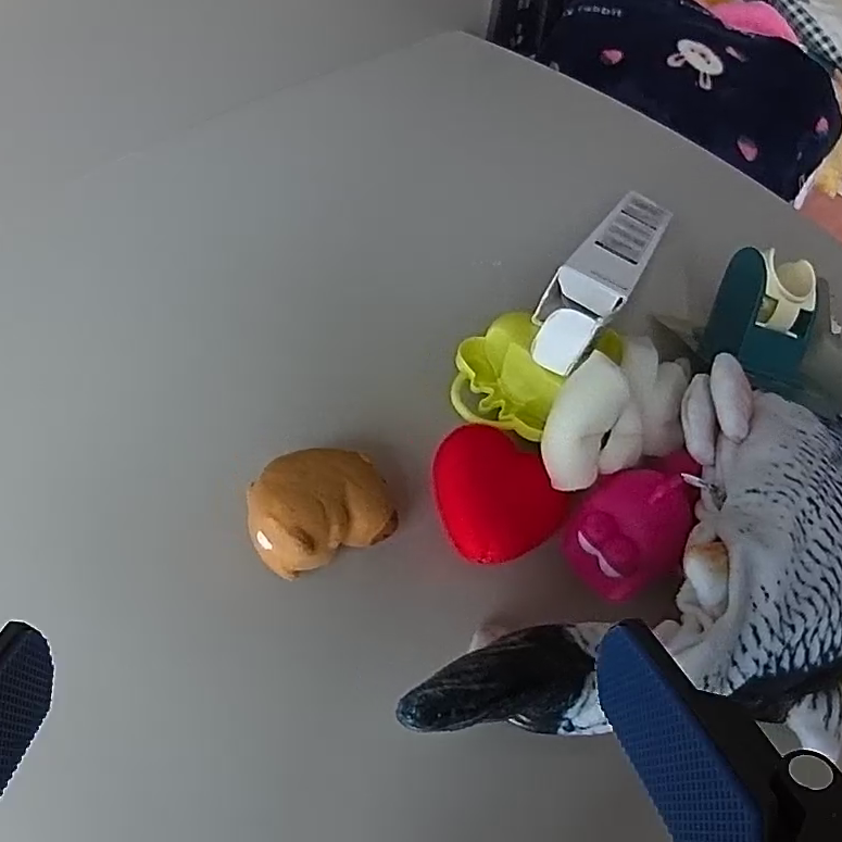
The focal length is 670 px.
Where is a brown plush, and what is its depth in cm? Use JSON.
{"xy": [319, 511], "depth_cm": 19.3}
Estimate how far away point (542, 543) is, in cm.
21.9
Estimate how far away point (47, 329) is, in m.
0.261
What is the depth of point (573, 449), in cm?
19.1
